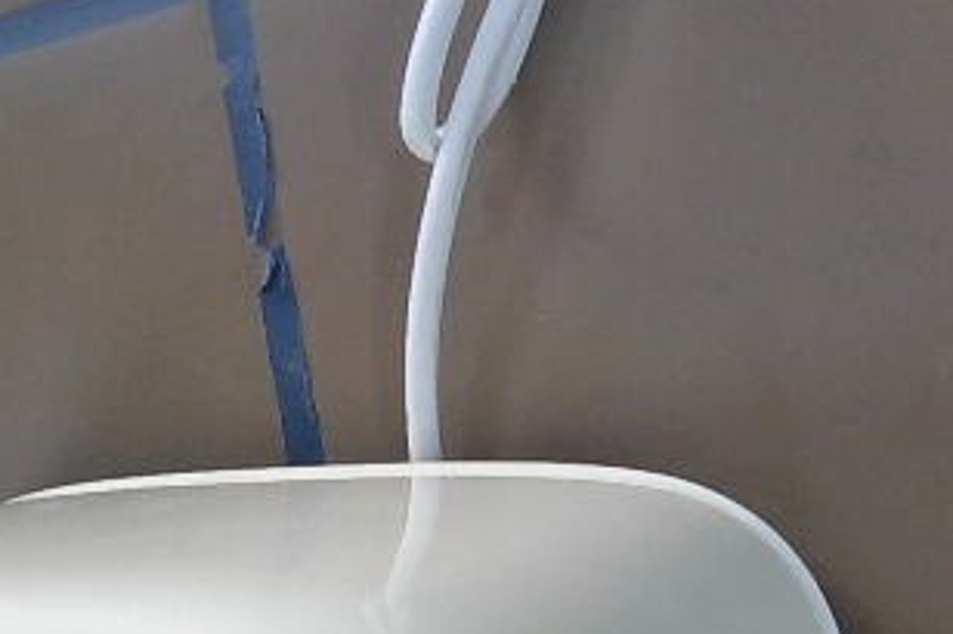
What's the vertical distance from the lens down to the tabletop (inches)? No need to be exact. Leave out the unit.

11

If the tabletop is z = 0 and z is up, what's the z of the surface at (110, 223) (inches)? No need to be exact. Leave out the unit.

0

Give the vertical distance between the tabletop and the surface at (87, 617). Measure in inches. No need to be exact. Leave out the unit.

6

